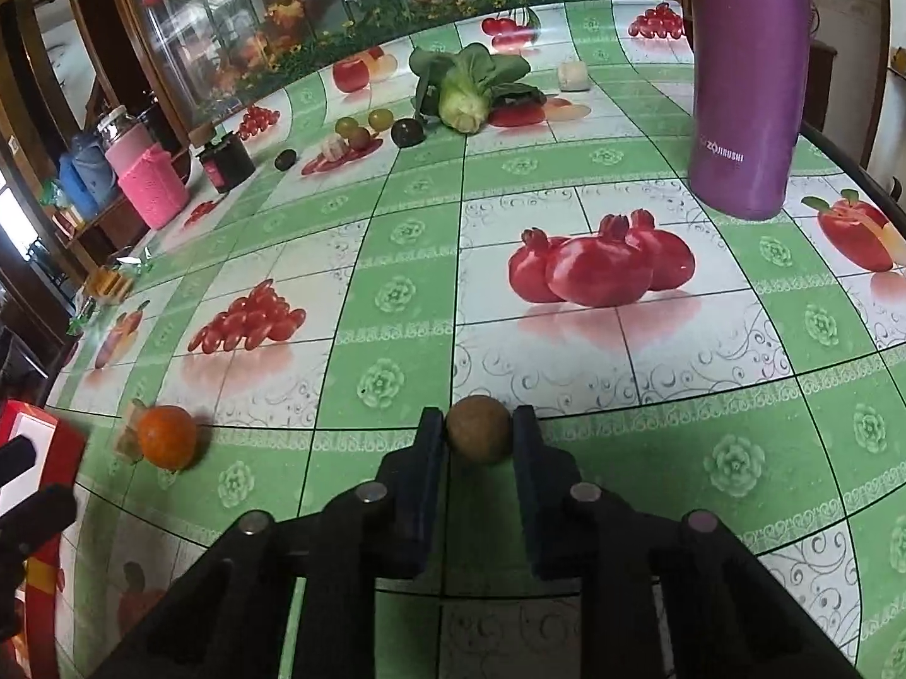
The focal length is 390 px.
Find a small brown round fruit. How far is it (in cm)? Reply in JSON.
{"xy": [479, 428], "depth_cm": 11.2}
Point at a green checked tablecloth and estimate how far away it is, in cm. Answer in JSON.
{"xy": [391, 261], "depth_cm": 20.2}
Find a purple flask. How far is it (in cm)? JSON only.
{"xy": [747, 65], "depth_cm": 11.1}
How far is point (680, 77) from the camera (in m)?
0.32
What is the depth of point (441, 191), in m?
0.24
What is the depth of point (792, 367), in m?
0.11
